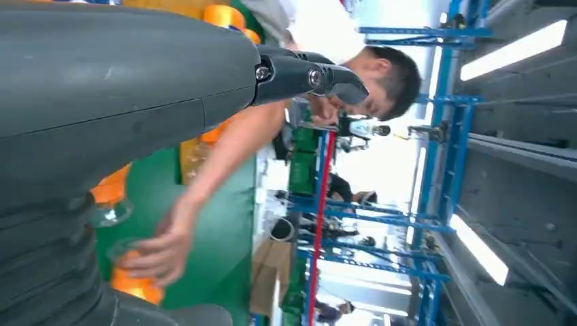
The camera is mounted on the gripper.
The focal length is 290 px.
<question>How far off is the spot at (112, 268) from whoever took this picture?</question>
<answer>0.423 m.</answer>
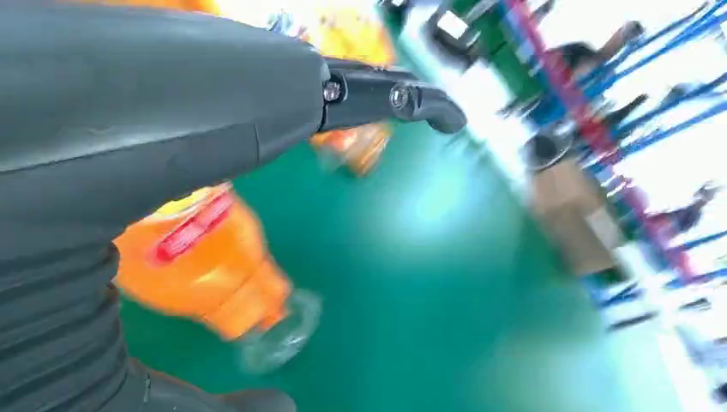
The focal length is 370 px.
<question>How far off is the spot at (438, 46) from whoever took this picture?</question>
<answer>0.917 m.</answer>
